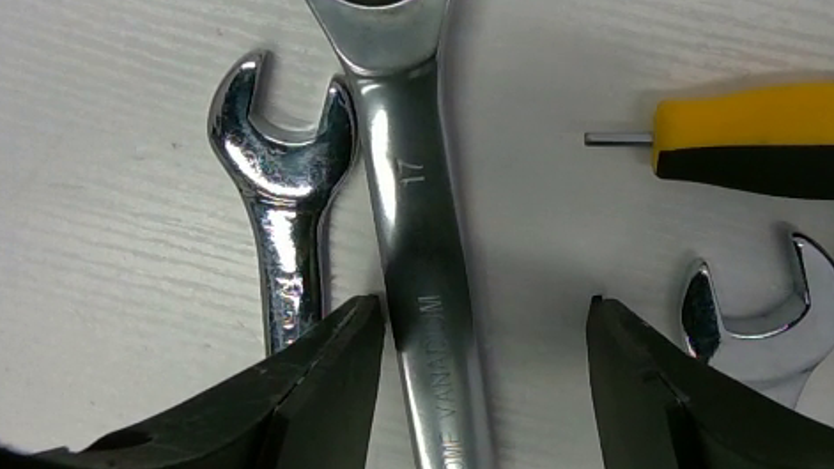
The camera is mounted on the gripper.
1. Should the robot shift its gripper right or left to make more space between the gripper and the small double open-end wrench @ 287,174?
Right.
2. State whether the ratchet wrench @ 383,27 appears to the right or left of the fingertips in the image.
Left.
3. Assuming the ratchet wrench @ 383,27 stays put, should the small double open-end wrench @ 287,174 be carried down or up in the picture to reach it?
Up.
